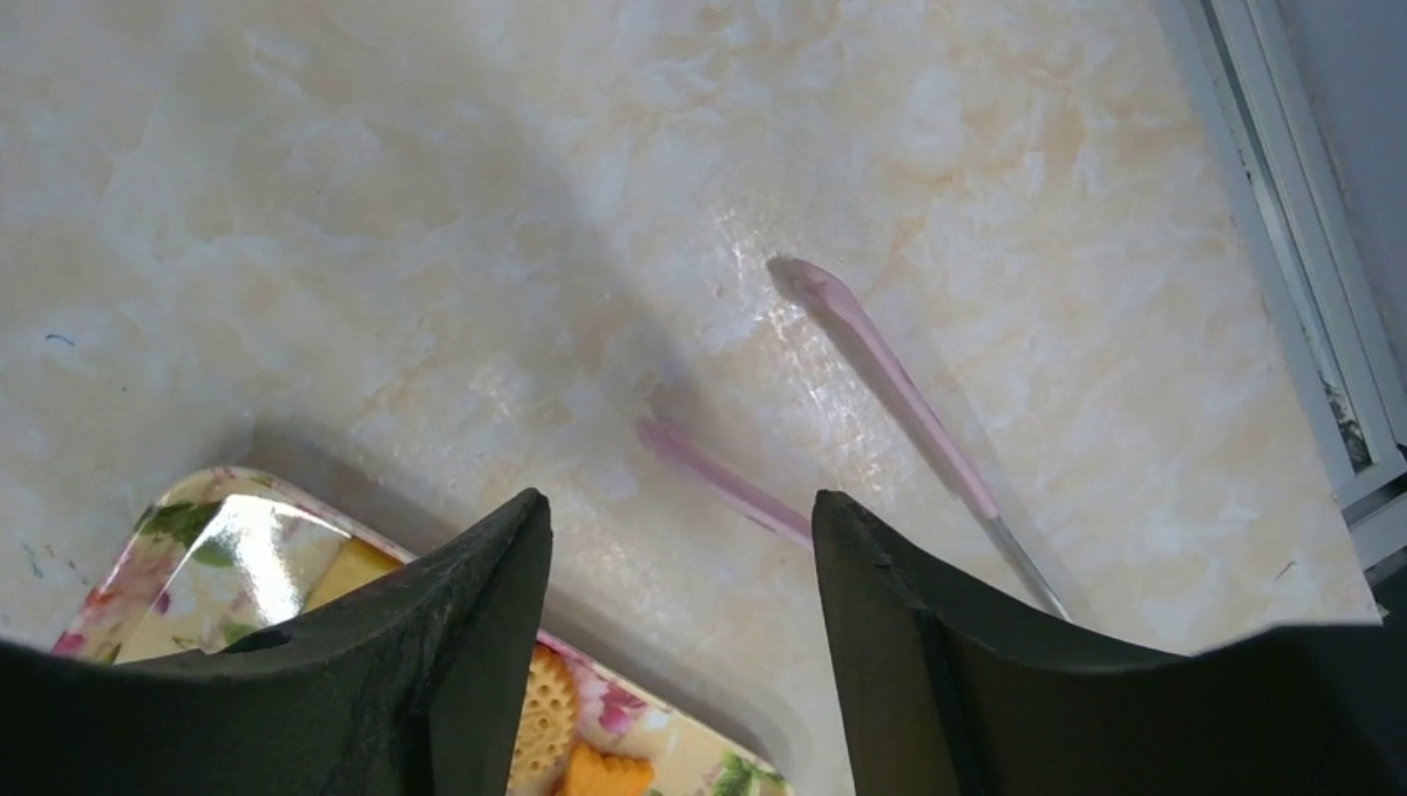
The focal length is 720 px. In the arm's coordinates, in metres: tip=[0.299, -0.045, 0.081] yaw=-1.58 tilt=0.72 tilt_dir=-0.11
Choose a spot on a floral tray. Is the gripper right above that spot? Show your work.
Floral tray: pixel (236, 539)
Where the gripper would land: (667, 436)
Offset right in the image ≈ -0.122 m
Offset up in the image ≈ -0.027 m
Image right, in the arm's axes = (cos(yaw), sin(yaw)) = (cos(-1.58), sin(-1.58)) = (-0.009, -1.000)
Image up, in the arm's axes = (-sin(yaw), cos(yaw)) = (1.000, -0.009)
Move = offset right × image right + offset up × image up = -0.122 × (-0.009, -1.000) + (-0.027) × (1.000, -0.009) = (-0.026, 0.122) m
New position = tip + move = (0.299, -0.045) + (-0.026, 0.122) = (0.273, 0.077) m
Distance to move = √((-0.026)² + 0.122²) = 0.125 m
Lined up (within 0.02 m)? 0.125 ≥ 0.02, so no
